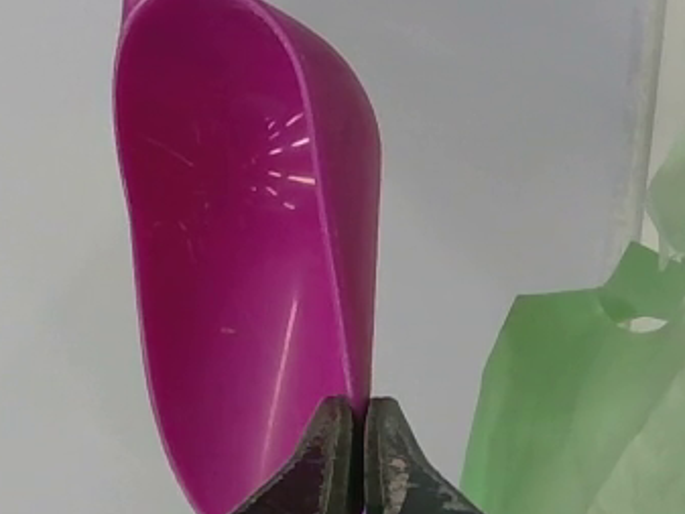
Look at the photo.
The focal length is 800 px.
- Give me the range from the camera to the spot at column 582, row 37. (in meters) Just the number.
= 0.703
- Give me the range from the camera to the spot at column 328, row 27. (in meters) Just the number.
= 0.658
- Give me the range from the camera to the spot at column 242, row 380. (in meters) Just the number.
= 0.186
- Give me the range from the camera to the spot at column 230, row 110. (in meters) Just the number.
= 0.185
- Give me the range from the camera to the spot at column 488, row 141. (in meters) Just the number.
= 0.685
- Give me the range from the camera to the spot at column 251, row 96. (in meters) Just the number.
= 0.182
